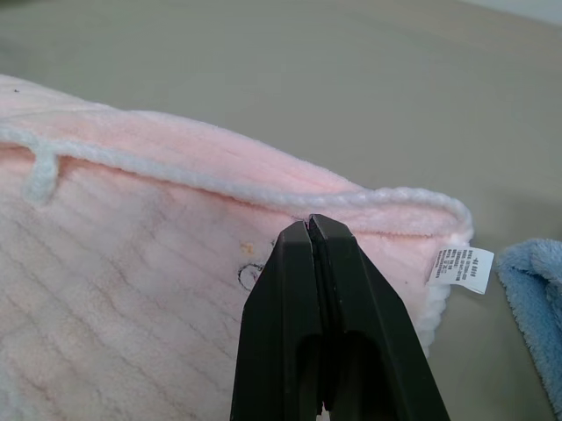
The point at 452,307 and the white tag at 461,267 sit about 2.1 cm from each other.
The white tag at 461,267 sits 17.0 cm from the camera.
Of the point at 452,307 and the point at 399,237, the one nearer the lens is the point at 452,307.
